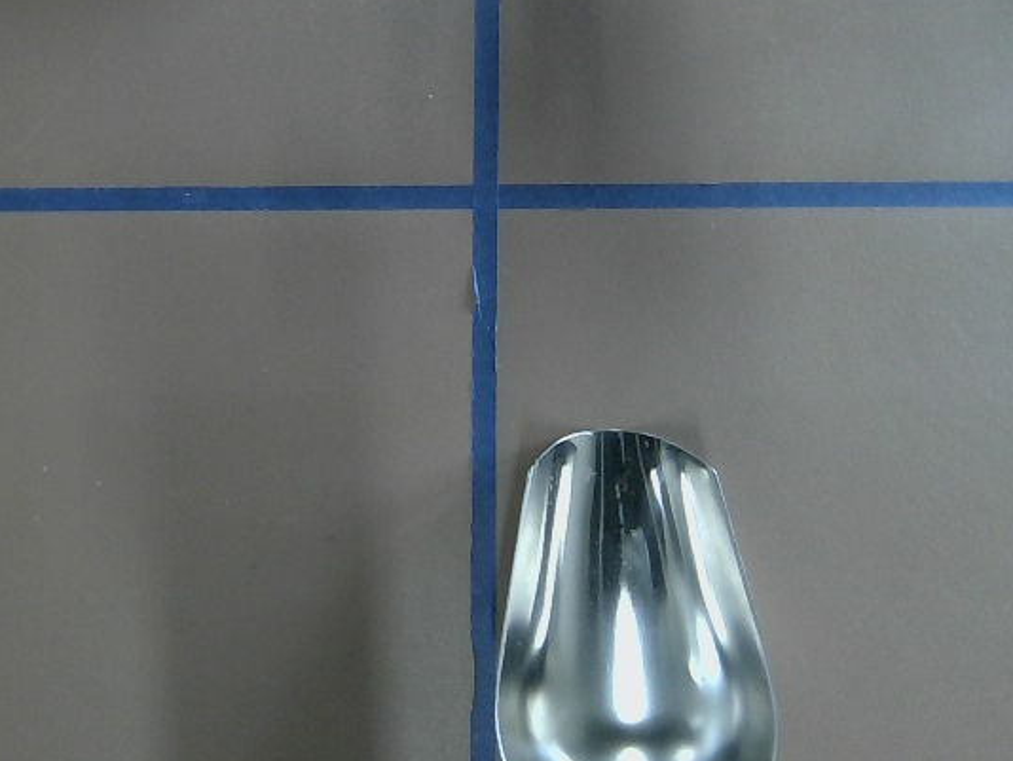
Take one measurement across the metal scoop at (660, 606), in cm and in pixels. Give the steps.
True span ~ 9.2 cm
Opposite edges: (505, 606), (752, 606)
Span in the image = 752 - 505 = 247 px
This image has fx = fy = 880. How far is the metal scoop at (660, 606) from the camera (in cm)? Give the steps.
Depth = focal length * true span / span in the image = 880 * 9.2 / 247 = 32.8 cm
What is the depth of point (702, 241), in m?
0.353
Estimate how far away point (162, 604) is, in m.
0.358
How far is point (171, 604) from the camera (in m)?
0.358
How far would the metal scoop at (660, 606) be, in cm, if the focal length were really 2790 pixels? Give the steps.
Depth = focal length * true span / span in the image = 2790 * 9.2 / 247 = 103.9 cm
